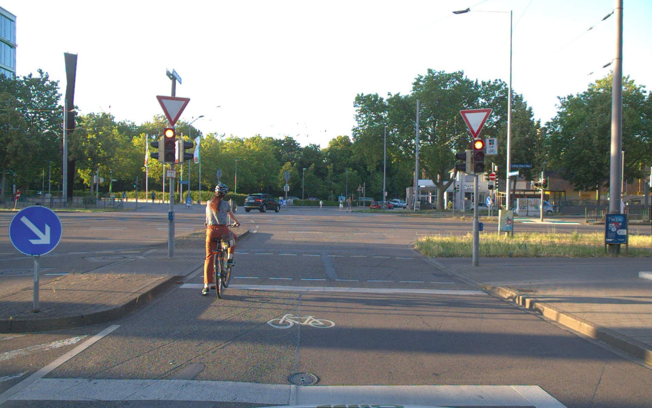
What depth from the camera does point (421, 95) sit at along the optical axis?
2460 inches

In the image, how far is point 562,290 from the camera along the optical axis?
9515 mm

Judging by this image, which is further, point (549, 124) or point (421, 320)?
point (549, 124)

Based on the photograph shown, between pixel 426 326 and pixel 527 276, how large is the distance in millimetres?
5660

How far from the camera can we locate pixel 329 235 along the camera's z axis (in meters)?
23.6

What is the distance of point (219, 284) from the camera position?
28.1 feet

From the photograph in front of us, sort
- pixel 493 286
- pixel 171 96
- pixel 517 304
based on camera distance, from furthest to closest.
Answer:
pixel 171 96 → pixel 493 286 → pixel 517 304

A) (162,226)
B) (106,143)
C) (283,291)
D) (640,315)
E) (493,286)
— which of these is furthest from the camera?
(106,143)

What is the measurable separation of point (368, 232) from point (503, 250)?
374 inches

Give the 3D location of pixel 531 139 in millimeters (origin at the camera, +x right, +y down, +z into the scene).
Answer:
(21474, -6235, 58698)

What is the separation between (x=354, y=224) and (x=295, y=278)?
20.0m

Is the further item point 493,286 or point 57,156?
point 57,156

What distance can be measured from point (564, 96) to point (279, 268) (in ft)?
230

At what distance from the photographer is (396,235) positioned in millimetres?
24802

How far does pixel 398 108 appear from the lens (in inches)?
2616

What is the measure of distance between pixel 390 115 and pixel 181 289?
56.9 meters

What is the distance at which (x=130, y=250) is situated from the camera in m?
16.1

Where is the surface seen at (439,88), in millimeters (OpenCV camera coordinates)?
(12464, -12258, 63240)

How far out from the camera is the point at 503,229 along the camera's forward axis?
23846 mm

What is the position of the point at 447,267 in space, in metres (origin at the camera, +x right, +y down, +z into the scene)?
(2.97, 1.63, 14.00)

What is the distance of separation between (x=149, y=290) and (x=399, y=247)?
11983mm

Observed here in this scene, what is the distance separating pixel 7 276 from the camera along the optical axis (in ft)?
36.0
